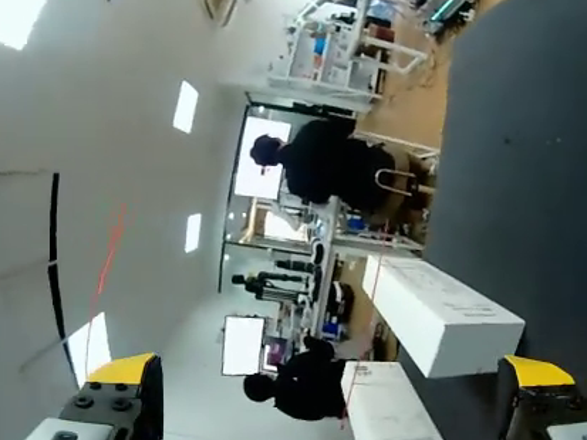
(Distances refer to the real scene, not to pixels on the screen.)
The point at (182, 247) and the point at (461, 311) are 460 cm apart.
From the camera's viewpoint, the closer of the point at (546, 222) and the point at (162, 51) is the point at (546, 222).
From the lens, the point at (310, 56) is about 425 cm away.
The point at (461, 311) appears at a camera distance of 25 cm.
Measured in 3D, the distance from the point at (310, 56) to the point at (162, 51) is 252 cm.
